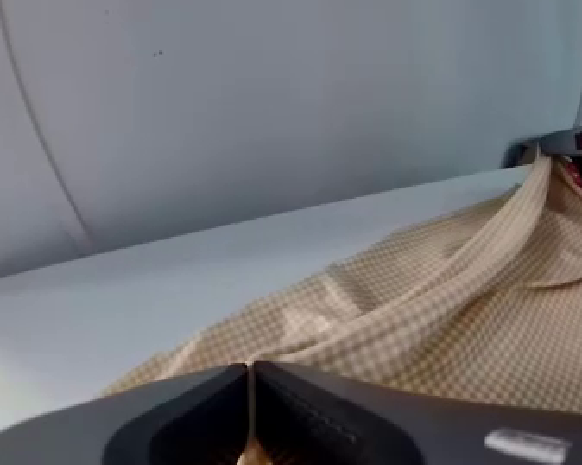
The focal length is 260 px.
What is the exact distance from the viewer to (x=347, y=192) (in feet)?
1.497

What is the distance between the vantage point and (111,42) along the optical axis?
0.667 ft

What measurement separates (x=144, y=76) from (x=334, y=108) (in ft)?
0.841

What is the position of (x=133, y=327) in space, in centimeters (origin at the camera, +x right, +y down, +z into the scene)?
(-13.7, 8.6, 19.5)

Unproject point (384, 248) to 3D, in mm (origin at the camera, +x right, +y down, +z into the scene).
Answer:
(95, 15, 264)

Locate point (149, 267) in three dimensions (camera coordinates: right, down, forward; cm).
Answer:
(-15.7, 3.9, 26.2)

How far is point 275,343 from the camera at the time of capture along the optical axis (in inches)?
6.98

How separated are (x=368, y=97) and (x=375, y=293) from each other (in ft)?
1.006

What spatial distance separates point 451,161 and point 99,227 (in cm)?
68.3

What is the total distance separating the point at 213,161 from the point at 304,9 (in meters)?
0.230

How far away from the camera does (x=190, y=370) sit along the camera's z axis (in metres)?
0.154

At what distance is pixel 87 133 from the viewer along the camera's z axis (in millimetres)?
239

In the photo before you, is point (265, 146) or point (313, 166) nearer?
point (265, 146)

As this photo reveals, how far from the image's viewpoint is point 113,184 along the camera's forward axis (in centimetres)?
28.3

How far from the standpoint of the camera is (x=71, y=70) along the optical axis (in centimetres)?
19.6

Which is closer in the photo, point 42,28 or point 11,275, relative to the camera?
point 42,28

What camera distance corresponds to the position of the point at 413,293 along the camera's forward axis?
206 millimetres

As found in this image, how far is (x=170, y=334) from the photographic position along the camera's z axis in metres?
0.191

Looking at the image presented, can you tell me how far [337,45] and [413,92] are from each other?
172mm

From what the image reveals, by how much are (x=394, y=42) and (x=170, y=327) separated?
479 millimetres

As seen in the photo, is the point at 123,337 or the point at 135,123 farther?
the point at 135,123
